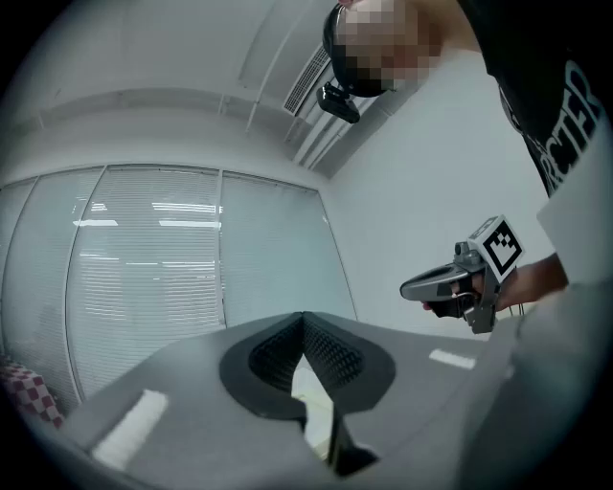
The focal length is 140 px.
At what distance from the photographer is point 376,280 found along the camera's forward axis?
3.899 ft

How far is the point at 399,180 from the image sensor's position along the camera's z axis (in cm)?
108.6

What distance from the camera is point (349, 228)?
4.920 feet

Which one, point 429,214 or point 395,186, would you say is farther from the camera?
point 395,186

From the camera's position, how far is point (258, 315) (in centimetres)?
83.3

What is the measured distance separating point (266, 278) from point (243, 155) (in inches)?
48.00

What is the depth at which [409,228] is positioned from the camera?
1.009 metres

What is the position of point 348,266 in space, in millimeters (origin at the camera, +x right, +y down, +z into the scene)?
(419, 220, 1388)

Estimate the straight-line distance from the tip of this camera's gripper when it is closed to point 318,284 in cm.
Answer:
108.9

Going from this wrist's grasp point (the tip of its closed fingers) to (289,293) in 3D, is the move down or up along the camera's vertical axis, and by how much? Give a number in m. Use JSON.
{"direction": "down", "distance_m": 0.299}

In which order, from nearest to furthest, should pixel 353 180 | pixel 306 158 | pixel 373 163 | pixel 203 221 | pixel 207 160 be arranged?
pixel 203 221, pixel 207 160, pixel 373 163, pixel 353 180, pixel 306 158

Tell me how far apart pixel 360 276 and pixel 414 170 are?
1.069 meters

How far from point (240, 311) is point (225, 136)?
1707 millimetres

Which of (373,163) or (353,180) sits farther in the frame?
(353,180)

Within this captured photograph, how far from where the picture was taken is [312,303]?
1060 mm

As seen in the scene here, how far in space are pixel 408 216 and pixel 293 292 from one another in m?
1.087

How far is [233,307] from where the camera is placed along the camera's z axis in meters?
0.774

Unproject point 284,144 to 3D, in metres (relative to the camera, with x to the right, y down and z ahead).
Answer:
(-0.278, -1.330, 1.695)

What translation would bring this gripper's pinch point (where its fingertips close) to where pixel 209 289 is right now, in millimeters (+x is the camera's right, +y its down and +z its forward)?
(-572, 211, 624)

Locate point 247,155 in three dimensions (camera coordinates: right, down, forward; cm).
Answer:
(-59.4, -91.1, 128.2)

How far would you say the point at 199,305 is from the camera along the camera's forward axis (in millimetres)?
669

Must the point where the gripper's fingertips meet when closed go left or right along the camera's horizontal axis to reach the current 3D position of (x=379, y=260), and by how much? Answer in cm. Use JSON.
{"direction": "right", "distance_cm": 64.6}

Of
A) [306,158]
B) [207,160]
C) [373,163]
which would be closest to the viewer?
[207,160]

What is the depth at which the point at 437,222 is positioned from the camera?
0.840 metres

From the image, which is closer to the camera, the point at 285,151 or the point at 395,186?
the point at 395,186

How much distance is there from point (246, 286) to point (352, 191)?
4.568ft

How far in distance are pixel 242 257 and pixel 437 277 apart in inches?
38.65
